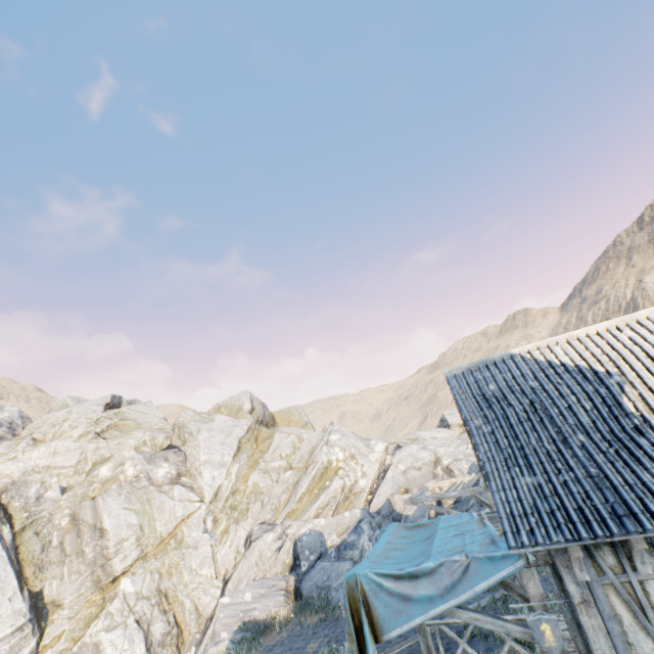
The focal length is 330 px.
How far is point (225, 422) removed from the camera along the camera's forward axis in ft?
90.2

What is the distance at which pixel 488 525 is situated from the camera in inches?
270

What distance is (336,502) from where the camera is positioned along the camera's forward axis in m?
19.3

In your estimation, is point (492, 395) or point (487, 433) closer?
point (487, 433)

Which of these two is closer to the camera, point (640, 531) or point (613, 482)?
point (640, 531)

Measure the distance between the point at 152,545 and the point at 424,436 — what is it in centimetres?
2166

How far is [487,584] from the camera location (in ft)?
17.8

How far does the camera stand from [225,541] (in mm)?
20234

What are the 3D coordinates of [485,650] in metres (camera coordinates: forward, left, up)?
(8.06, -3.92, -7.97)

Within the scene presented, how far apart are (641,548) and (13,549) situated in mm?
29321

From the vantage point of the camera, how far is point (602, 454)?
205 inches

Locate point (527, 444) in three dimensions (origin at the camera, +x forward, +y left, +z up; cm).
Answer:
(585, -359, -209)

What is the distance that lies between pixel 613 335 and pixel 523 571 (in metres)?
4.89

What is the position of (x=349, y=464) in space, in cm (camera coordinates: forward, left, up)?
(2112, -149, -888)

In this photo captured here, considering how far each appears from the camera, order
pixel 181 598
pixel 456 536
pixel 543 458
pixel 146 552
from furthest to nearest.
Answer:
1. pixel 146 552
2. pixel 181 598
3. pixel 456 536
4. pixel 543 458

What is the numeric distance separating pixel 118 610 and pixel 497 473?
22.6m

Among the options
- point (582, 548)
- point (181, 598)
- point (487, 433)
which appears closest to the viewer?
point (582, 548)

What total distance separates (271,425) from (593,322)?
73173mm

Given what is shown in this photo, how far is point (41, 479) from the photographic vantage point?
22.9m

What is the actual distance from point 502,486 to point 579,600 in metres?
1.63

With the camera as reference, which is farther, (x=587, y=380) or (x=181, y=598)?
(x=181, y=598)

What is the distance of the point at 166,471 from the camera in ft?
77.3

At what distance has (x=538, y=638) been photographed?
487 cm
